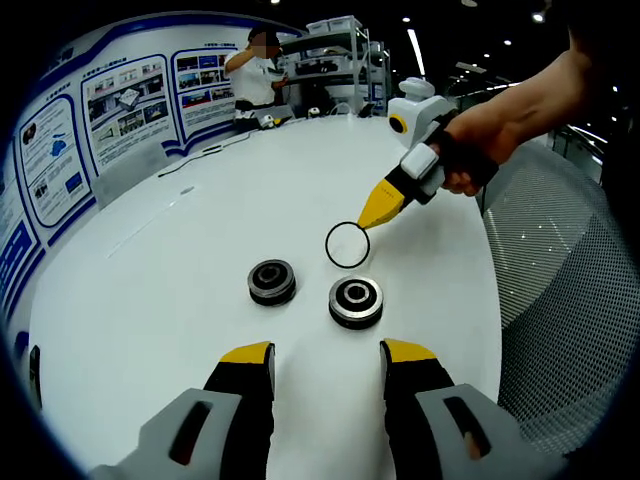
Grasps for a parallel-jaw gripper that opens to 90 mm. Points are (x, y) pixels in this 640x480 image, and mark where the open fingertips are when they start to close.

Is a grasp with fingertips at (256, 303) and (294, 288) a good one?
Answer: No

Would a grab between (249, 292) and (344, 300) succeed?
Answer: No

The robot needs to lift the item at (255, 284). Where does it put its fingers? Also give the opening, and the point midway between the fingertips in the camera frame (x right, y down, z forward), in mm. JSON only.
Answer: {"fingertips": [[239, 298], [306, 275]], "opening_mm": 65, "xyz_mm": [-46, 38, 184]}

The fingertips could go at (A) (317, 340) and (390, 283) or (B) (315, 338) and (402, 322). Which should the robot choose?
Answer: A

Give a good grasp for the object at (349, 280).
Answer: [[316, 302], [393, 307]]

